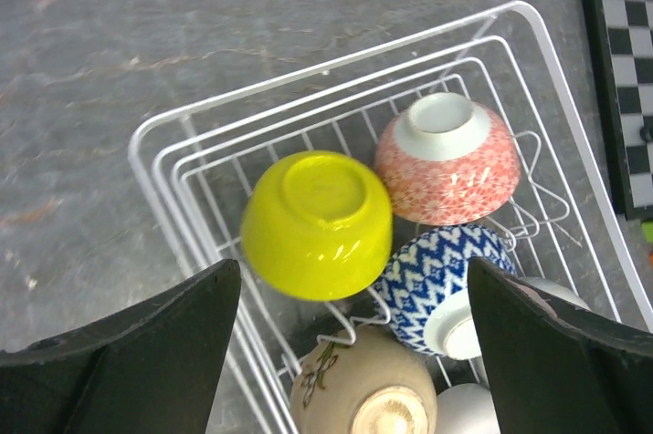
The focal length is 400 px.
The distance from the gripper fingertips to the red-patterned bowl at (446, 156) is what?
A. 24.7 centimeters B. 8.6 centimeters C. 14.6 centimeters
C. 14.6 centimeters
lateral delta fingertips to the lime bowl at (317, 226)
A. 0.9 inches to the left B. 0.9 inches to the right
A. 0.9 inches to the left
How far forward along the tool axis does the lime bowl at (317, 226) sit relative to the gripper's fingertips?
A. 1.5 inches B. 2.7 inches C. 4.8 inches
B. 2.7 inches
